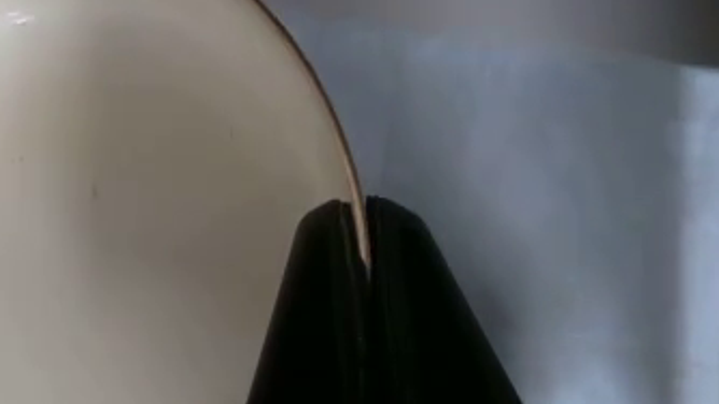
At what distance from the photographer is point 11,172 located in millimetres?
184

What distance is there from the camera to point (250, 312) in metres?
0.176

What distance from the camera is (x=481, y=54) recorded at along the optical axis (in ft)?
2.265

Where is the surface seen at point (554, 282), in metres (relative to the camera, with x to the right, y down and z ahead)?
(0.189, 0.080, 0.701)

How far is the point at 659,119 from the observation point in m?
0.679

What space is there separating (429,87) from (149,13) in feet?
1.783

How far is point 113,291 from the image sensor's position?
18.5 centimetres

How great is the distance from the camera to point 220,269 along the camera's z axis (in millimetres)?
179

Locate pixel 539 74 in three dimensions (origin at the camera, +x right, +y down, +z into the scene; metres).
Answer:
(0.168, -0.120, 0.686)

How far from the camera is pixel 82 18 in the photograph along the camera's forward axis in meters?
0.174

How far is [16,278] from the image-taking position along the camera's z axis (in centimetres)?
18.5

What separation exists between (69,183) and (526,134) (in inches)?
22.13

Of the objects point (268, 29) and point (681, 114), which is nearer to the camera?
point (268, 29)

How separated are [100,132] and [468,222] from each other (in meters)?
0.552

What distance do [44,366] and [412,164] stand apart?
54.4 cm

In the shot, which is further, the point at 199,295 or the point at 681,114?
the point at 681,114

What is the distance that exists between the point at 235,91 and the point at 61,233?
0.064m

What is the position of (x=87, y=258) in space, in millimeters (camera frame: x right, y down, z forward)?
(-74, 16, 186)

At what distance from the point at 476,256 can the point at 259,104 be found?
0.561 meters

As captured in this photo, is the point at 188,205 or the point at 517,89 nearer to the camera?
the point at 188,205

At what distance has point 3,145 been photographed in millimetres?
183
